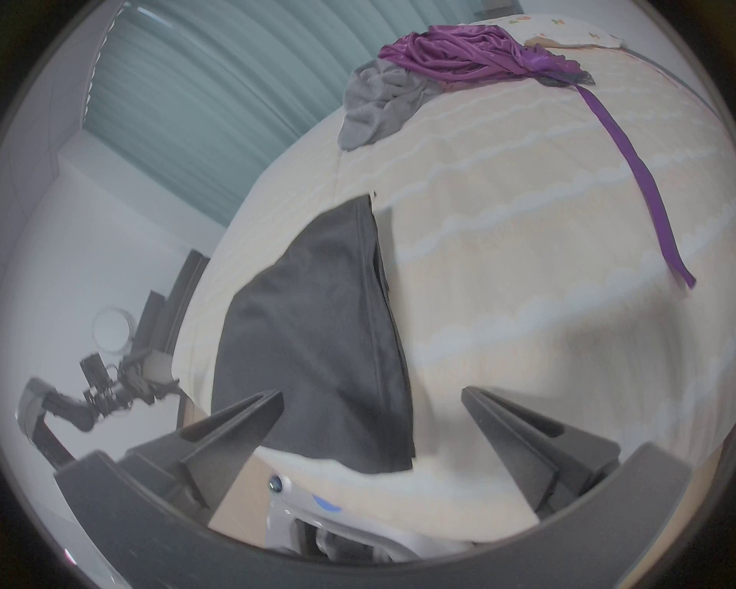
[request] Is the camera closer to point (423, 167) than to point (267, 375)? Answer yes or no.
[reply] No.
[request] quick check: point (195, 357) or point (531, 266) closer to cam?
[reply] point (531, 266)
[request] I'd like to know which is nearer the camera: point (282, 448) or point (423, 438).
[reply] point (423, 438)
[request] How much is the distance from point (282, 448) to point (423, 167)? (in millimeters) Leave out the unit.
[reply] 304
